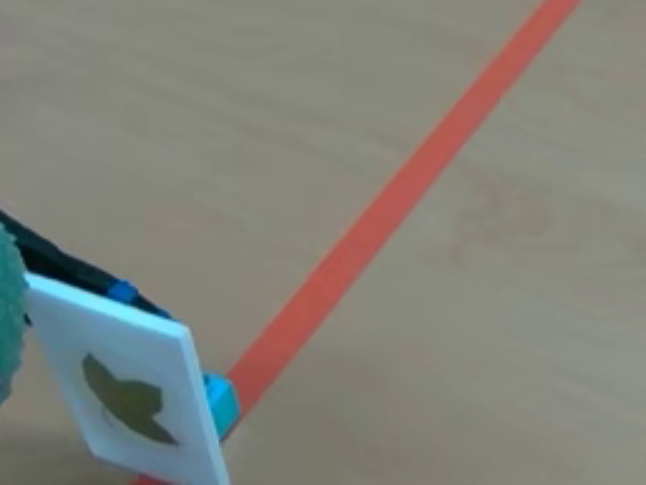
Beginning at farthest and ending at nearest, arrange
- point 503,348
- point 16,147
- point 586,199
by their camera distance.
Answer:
point 16,147
point 586,199
point 503,348

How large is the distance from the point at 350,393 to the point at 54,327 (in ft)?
0.390

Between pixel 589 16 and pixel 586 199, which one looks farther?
pixel 589 16

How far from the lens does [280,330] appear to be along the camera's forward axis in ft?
1.439

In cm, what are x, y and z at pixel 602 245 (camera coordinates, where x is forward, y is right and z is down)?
(44.1, 12.8, 0.1)

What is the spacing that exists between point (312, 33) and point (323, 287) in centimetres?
20.2

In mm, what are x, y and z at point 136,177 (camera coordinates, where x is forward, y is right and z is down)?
(526, -92, -33)

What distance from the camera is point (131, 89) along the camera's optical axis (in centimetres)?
57.9

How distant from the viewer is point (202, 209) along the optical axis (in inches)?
19.73

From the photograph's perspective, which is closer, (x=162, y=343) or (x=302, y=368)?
(x=162, y=343)

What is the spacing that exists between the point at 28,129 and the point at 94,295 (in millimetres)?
245

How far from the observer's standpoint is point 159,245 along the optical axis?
1.603ft

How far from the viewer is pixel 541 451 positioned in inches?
14.69

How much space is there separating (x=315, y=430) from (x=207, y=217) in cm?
14.0

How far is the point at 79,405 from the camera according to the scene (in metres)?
0.388

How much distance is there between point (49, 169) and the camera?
1.773ft

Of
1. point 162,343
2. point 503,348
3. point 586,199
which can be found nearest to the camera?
point 162,343

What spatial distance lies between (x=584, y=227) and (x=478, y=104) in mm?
107

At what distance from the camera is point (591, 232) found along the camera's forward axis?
0.447m

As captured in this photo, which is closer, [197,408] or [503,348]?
[197,408]

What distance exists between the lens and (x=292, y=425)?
15.87 inches

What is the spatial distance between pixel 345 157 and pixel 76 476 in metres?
0.201

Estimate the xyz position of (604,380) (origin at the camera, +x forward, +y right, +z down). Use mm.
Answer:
(390, 114, 57)
